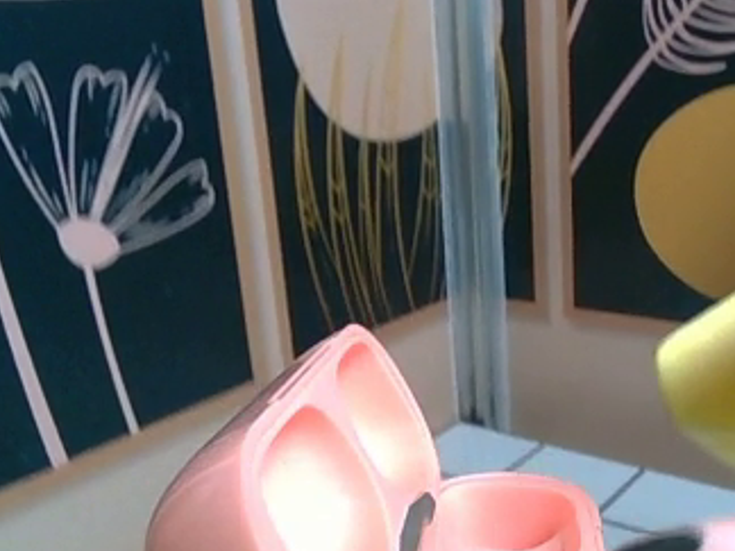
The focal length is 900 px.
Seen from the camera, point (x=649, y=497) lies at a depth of sixty-nine centimetres.
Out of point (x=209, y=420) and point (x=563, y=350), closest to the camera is point (x=209, y=420).
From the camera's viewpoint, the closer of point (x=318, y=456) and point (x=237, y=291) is point (x=318, y=456).
